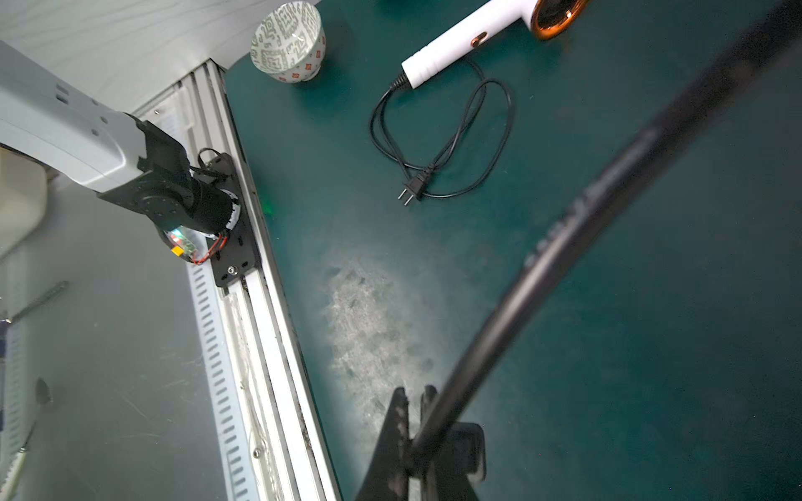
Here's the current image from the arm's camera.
### How far left/right must the TCP travel to sit in line with the plug?
0.6 cm to the right

### from the fingertips, is the white hair dryer under 80 cm away
Write 1 for yes and 0 for no.
1

### What's the depth to the plug?
approximately 36.0 cm

